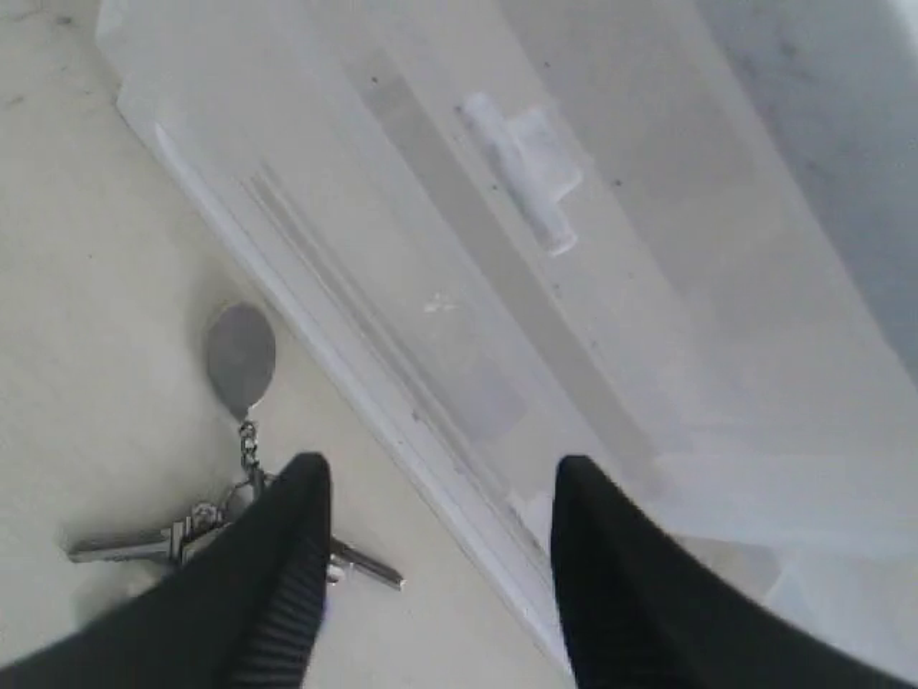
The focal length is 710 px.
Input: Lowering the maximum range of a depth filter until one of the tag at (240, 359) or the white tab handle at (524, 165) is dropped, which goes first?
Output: the tag
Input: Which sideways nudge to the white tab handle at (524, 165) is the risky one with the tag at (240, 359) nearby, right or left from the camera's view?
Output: left
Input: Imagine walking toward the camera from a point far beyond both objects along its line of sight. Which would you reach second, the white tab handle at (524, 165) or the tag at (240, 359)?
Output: the white tab handle
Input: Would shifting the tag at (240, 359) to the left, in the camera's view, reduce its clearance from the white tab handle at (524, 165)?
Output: no
